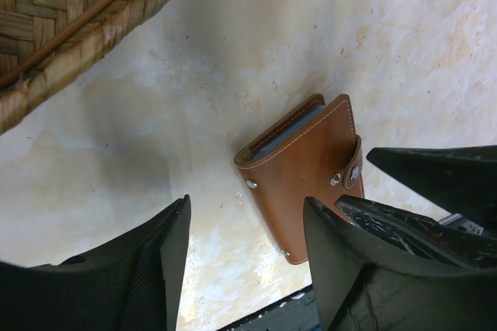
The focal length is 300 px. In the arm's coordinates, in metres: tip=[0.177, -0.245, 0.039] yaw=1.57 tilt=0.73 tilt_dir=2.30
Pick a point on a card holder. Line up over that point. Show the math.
Card holder: at (299, 162)
Where the gripper would land: (219, 183)
Gap right in the picture ≈ 0.043 m
Gap up in the picture ≈ 0.009 m
Picture right, in the arm's axes = (cos(yaw), sin(yaw)) = (cos(1.57), sin(1.57)) = (0.001, 1.000)
Picture up, in the arm's axes = (-sin(yaw), cos(yaw)) = (-1.000, 0.001)
Move = gap right × picture right + gap up × picture up = 0.043 × (0.001, 1.000) + 0.009 × (-1.000, 0.001) = (-0.009, 0.043) m
New position = tip + move = (0.177, -0.245) + (-0.009, 0.043) = (0.168, -0.202) m
Distance to move = √((-0.009)² + 0.043²) = 0.044 m
Lined up to begin with (within 0.02 m)? 0.044 ≥ 0.02, so no
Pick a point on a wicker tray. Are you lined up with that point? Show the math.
Wicker tray: at (27, 43)
Where the gripper would land: (219, 183)
Gap right in the picture ≈ -0.073 m
Gap up in the picture ≈ 0.075 m
Picture right, in the arm's axes = (cos(yaw), sin(yaw)) = (cos(1.57), sin(1.57)) = (0.001, 1.000)
Picture up, in the arm's axes = (-sin(yaw), cos(yaw)) = (-1.000, 0.001)
Move = gap right × picture right + gap up × picture up = -0.073 × (0.001, 1.000) + 0.075 × (-1.000, 0.001) = (-0.075, -0.073) m
New position = tip + move = (0.177, -0.245) + (-0.075, -0.073) = (0.102, -0.318) m
Distance to move = √((-0.075)² + (-0.073)²) = 0.105 m
Lined up (within 0.02 m)? 0.105 ≥ 0.02, so no
